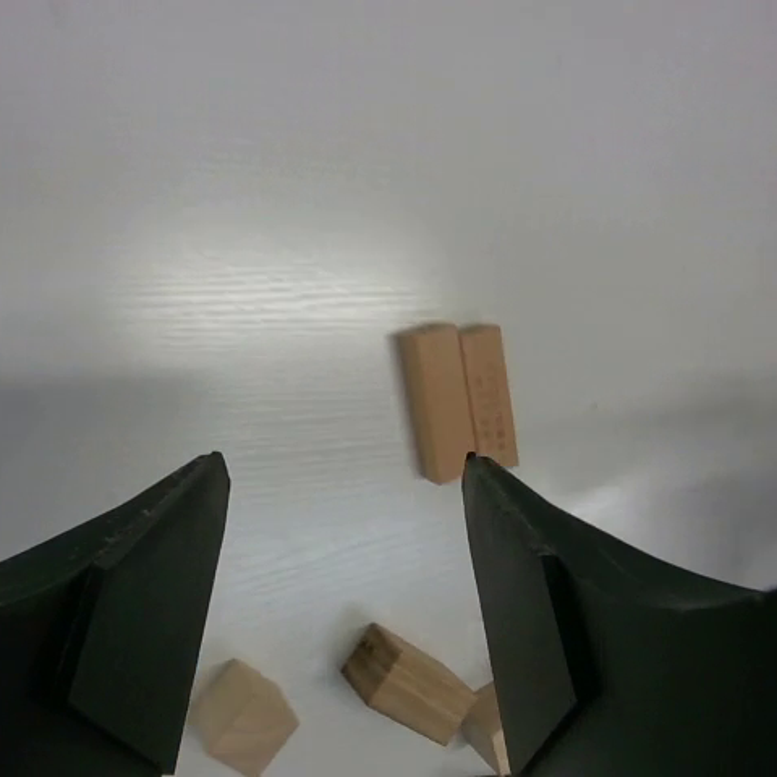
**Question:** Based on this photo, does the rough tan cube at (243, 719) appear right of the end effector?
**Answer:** No.

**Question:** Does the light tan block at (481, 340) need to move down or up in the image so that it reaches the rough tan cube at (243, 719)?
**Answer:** Down.

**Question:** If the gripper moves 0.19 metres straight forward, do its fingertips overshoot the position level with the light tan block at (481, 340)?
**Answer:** Yes.

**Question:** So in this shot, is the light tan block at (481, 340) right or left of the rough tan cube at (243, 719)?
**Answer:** Right.

